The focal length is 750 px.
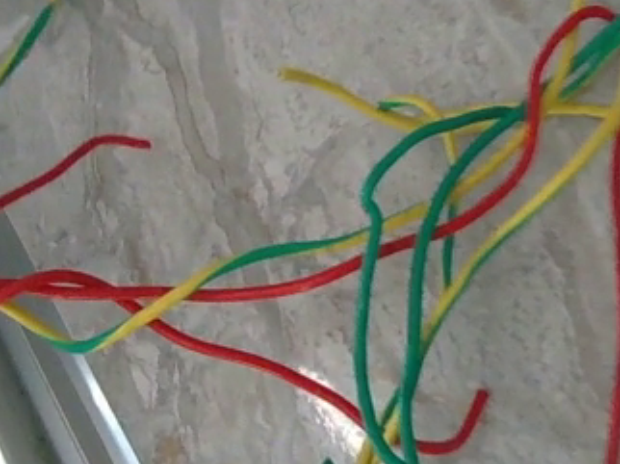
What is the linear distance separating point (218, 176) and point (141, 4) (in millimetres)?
75

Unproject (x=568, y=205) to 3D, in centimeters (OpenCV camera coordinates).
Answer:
(6.4, -0.7, 17.9)

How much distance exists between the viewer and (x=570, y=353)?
0.563 ft

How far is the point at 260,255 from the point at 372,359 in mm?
44

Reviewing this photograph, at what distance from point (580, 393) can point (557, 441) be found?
0.041 feet

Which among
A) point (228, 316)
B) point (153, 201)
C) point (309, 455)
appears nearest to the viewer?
point (309, 455)

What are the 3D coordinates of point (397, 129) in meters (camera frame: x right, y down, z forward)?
(0.024, -0.028, 0.207)

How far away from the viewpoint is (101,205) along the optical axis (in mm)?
257

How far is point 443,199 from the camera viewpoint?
0.18 meters

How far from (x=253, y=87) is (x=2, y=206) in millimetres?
103

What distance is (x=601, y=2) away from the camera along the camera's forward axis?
7.28 inches

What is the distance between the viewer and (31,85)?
286mm

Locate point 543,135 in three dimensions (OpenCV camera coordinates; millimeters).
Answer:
(59, -25, 186)

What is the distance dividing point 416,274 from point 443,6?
81 millimetres

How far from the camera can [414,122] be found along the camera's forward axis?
204mm

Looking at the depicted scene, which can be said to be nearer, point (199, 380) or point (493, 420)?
point (493, 420)

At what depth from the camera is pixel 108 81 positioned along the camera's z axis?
0.876 feet

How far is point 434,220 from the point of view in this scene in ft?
0.58

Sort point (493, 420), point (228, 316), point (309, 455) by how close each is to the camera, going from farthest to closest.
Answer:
point (228, 316)
point (309, 455)
point (493, 420)

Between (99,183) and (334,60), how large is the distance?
91mm

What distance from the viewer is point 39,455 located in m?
0.25

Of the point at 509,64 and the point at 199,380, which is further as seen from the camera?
the point at 199,380
